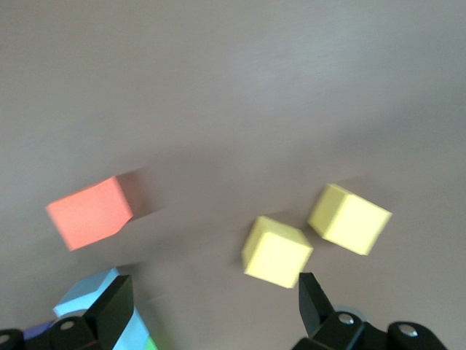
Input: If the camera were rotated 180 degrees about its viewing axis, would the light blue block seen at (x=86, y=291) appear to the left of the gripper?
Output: no
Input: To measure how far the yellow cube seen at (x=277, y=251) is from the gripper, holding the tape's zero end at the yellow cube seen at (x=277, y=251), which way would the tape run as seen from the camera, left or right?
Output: left
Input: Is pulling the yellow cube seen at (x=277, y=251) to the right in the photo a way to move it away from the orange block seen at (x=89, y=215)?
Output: yes
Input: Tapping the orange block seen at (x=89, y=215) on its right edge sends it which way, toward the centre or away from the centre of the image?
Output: away from the centre
